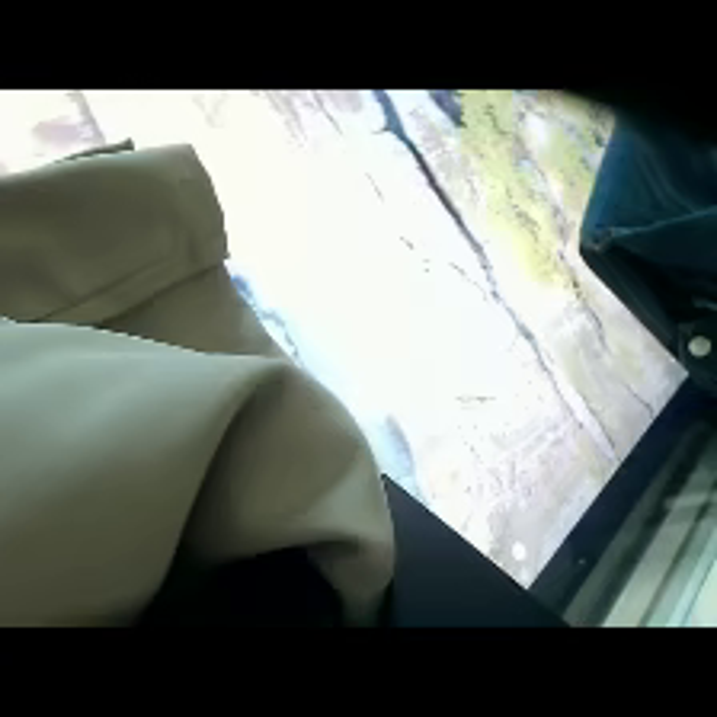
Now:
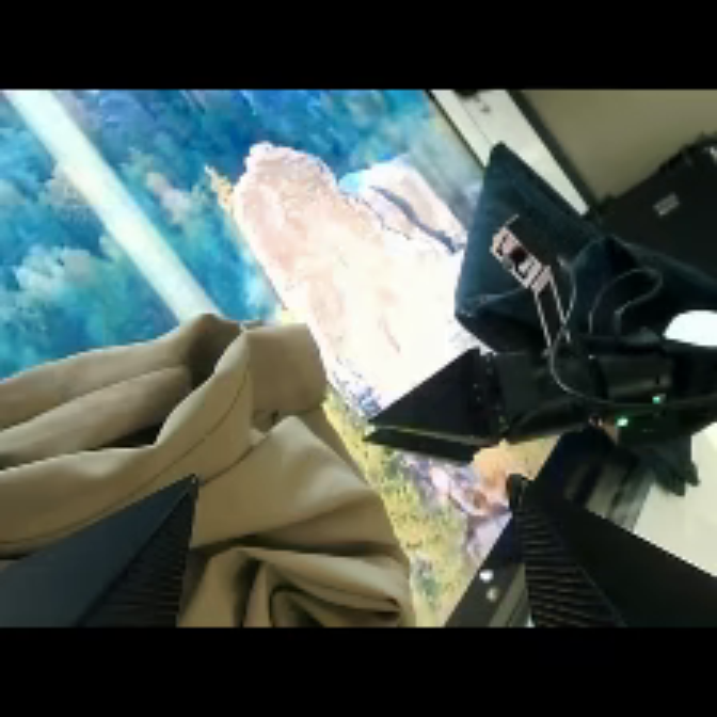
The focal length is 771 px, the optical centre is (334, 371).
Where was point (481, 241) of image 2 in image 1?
[613, 169]
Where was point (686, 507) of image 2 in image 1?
out of view
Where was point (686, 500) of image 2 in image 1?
out of view
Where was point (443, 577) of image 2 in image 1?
[542, 526]
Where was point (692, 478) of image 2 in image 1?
out of view
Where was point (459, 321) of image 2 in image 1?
[579, 254]
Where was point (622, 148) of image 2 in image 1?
out of view
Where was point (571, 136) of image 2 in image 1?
out of view
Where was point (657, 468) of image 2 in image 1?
out of view
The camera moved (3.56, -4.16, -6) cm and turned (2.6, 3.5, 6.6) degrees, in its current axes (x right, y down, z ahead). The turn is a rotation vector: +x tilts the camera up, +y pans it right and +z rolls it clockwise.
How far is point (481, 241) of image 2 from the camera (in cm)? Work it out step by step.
Match in image 1: (613, 169)
Lens distortion: small
With the camera's turn undone = (613, 169) rotated by (-2.6, -3.5, -6.6) degrees = (536, 182)
Disparity in y = 182 − 241 = -59 px
Pixels from centre = 182 − 371 = -189 px
Depth = (focal length × move down − pixels from centre × move ahead) ÷ disparity = (771 × (-4.16) − (-189) × (-6)) ÷ (-59) = (-3207.36 − 1134) ÷ (-59) = -4341.36 ÷ (-59) = 73.6 cm
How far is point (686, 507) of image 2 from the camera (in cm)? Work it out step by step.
Match in image 1: out of view, so can't triangulate
Depth ≈ 77.0 cm
